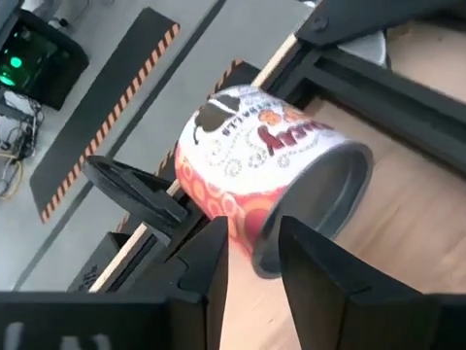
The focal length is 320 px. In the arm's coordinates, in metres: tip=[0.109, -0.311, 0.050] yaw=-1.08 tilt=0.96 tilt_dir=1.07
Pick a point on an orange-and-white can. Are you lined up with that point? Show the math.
Orange-and-white can: pixel (264, 166)
Spot straight below the gripper: (256, 232)
Gap right in the picture ~ 0.010 m
Gap up in the picture ~ 0.019 m
Picture right, in the arm's axes = (cos(yaw), sin(yaw)) = (cos(-1.08), sin(-1.08)) = (0.471, -0.882)
Picture up, in the arm's axes = (-sin(yaw), cos(yaw)) = (0.882, 0.471)
Move = gap right * picture right + gap up * picture up = 0.010 * (0.471, -0.882) + 0.019 * (0.882, 0.471) = (0.021, 0.000) m
New position = tip + move = (0.109, -0.311) + (0.021, 0.000) = (0.130, -0.311) m
Length of the move = sqrt(0.021**2 + 0.000**2) = 0.021 m
Lined up (within 0.02 m)? 0.021 >= 0.02, so no
